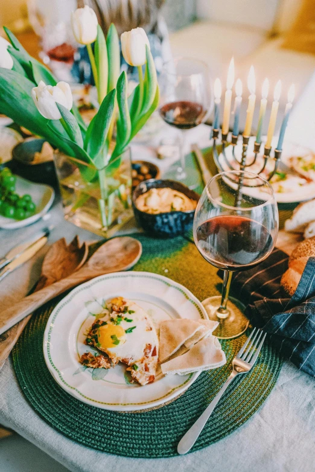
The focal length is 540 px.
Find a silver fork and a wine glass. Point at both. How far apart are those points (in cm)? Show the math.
Silver fork: at (238, 369), depth ≈ 67.7 cm
Wine glass: at (235, 237), depth ≈ 66.0 cm
Offset across the image ≈ 16.5 cm
Depth offset = 67.7 − 66.0 = 1.7 cm
Straight-line distance = √(offset across the image² + depth offset²) = √(16.5² + 1.7²) = 16.6 cm
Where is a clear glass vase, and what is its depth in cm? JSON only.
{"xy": [96, 192], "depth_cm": 87.5}
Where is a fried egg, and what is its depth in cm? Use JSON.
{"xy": [127, 338], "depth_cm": 67.2}
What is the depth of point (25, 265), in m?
0.84
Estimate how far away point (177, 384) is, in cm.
64.1
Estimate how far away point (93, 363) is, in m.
0.67
